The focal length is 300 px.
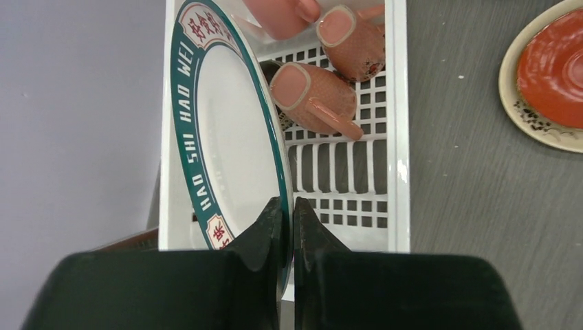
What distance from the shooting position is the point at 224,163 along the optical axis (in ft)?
0.714

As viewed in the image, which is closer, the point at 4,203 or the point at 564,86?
the point at 564,86

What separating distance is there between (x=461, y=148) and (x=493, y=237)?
102 mm

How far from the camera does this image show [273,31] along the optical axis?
0.405m

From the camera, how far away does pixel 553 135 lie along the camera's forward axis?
28.5 centimetres

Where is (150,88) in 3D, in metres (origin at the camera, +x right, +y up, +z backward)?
(-0.286, 0.157, -0.597)

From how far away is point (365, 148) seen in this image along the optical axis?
391mm

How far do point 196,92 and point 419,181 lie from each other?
0.907 ft

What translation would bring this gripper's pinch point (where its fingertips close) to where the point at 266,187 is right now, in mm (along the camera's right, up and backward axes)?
(-12, 6, -27)

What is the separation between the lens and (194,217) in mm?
420

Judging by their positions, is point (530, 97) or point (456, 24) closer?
point (530, 97)

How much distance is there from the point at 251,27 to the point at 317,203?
267mm

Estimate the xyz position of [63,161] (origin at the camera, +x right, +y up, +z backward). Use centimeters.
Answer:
(-39.7, 0.8, -51.1)

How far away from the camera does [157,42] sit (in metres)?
0.584

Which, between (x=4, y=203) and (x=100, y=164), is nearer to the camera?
(x=4, y=203)

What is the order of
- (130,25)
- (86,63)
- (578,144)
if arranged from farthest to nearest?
(130,25) > (86,63) > (578,144)

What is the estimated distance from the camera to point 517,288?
11.95 inches

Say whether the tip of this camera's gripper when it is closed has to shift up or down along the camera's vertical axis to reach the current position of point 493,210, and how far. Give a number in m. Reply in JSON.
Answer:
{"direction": "down", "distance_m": 0.029}

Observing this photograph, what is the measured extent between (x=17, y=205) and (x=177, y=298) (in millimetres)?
625

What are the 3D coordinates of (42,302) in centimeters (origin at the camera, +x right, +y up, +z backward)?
(-2.6, -1.4, -3.0)

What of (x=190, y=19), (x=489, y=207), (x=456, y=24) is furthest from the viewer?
(x=456, y=24)

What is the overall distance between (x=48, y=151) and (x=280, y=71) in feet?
1.412

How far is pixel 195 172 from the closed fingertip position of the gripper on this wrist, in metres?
0.114

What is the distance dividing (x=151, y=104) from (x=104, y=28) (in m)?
0.155

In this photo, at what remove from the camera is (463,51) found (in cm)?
34.0

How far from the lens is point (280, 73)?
335 mm

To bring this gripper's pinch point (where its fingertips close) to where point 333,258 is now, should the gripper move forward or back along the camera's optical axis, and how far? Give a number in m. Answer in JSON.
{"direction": "back", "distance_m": 0.116}
